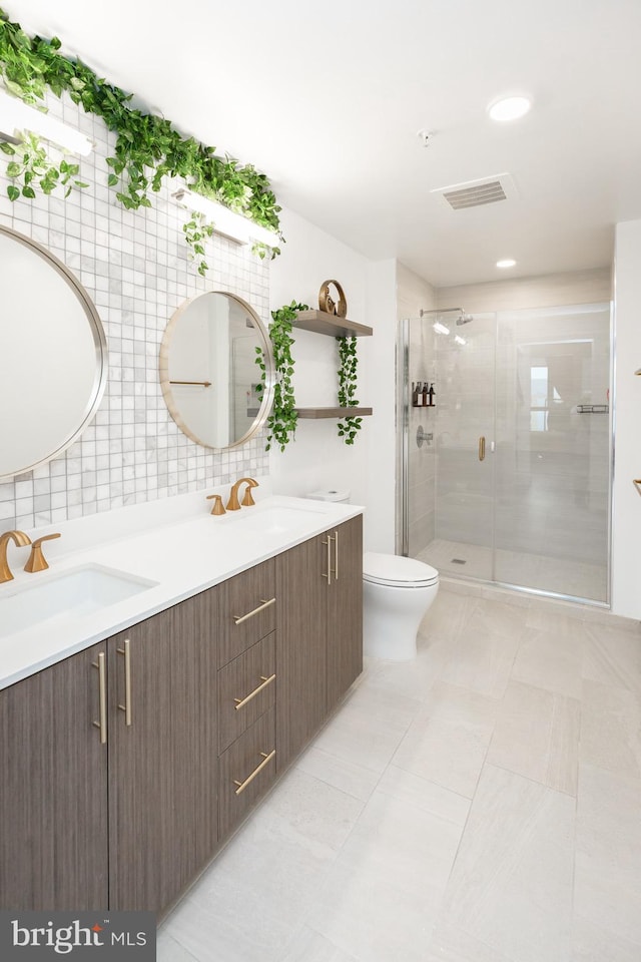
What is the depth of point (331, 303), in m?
2.873
